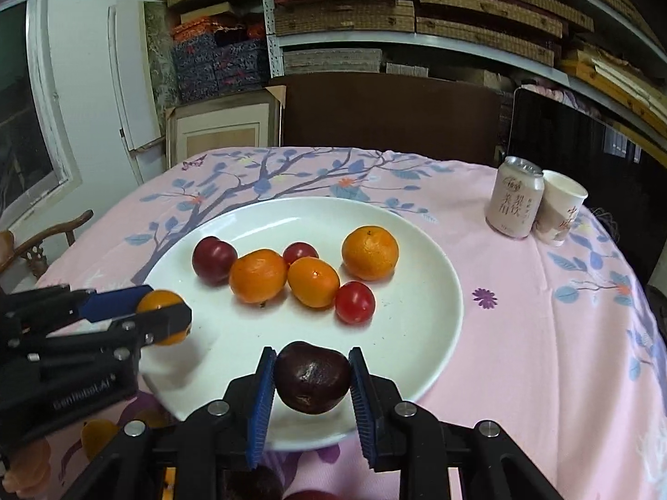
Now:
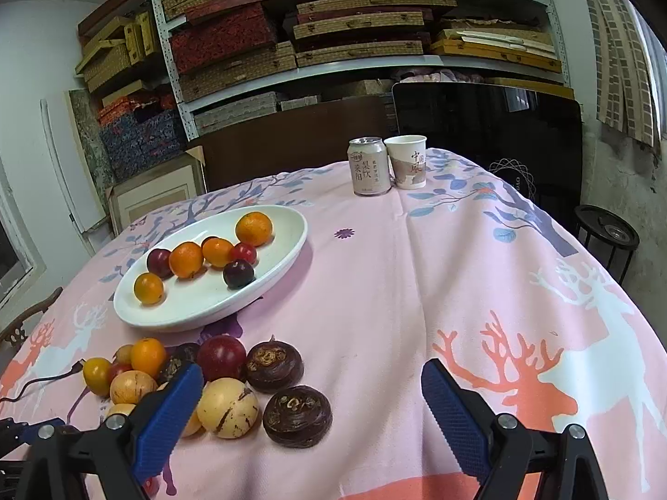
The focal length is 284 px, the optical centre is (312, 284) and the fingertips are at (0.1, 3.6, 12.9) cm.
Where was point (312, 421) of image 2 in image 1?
out of view
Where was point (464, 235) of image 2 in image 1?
[608, 361]
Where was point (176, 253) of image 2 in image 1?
[246, 266]
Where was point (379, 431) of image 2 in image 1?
out of view
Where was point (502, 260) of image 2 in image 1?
[627, 411]
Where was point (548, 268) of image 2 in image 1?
[652, 431]
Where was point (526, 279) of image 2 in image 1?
[634, 446]
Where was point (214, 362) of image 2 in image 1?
out of view
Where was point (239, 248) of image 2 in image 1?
[352, 294]
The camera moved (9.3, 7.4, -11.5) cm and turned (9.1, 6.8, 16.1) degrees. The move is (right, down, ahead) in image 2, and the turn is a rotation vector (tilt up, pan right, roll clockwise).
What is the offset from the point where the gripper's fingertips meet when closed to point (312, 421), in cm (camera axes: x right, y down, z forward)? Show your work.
Match in image 1: out of view, so can't triangulate
Estimated depth: about 15.1 cm
Right of the camera: about 0.0 cm
Down from the camera: about 7.9 cm
Offset = (right, down, depth) - fingertips = (0.0, 7.9, 15.1) - (0.1, 3.6, 12.9) = (-0.1, 4.3, 2.2) cm
Is that point where the fingertips would close? no
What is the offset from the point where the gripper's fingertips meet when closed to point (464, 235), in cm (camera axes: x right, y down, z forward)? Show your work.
Match in image 1: (608, 361)
Lens distortion: too large to triangulate
Estimated depth: about 28.0 cm
Right of the camera: about 16.8 cm
Down from the camera: about -5.4 cm
Offset = (right, down, depth) - fingertips = (16.8, -5.4, 28.0) - (0.1, 3.6, 12.9) = (16.7, -9.0, 15.1) cm
Is that point where the fingertips would close? no
